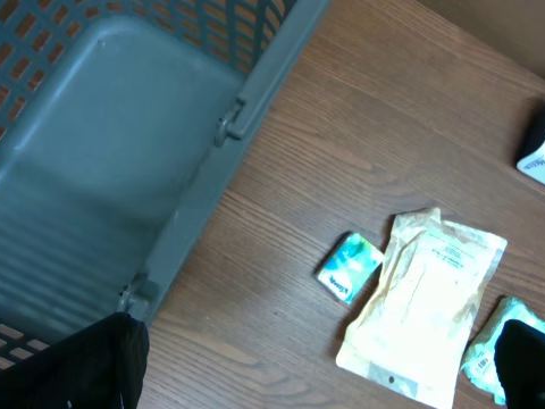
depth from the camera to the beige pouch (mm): 436
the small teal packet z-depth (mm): 440
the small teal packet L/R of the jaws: right
